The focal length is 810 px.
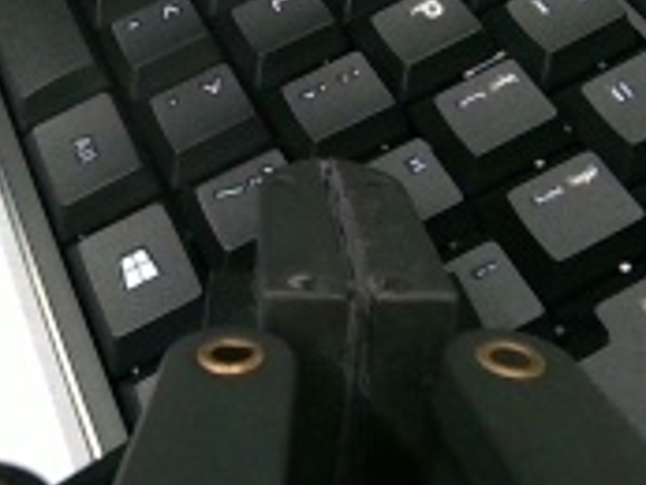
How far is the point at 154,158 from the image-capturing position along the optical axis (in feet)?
0.428

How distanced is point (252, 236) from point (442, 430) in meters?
0.053

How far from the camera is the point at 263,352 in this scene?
68 mm

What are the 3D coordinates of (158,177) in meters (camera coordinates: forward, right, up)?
(0.130, -0.027, 0.011)

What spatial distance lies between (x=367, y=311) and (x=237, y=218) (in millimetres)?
53

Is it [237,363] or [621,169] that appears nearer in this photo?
[237,363]

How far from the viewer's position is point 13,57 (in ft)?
0.451

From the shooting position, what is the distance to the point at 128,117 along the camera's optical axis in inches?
5.28

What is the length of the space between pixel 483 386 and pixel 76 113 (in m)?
0.090

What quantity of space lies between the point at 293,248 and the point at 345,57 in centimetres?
6.1

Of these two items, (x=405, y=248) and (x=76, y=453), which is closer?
(x=405, y=248)

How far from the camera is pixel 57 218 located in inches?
4.90

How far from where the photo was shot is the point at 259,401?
6.3cm

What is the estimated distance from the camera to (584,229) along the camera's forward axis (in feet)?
0.370

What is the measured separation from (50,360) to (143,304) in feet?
0.083

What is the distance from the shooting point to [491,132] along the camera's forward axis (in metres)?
0.120

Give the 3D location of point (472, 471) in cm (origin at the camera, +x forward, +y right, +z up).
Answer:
(6.2, 1.1, -1.6)

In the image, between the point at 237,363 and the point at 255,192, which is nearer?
the point at 237,363

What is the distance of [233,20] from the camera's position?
0.443 feet

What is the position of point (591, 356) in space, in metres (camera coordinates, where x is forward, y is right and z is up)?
(0.106, 0.033, -0.014)

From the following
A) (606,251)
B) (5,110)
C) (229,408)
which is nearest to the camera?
(229,408)

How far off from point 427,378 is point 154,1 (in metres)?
0.094

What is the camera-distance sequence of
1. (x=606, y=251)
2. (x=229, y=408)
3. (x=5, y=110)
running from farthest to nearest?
(x=5, y=110) → (x=606, y=251) → (x=229, y=408)
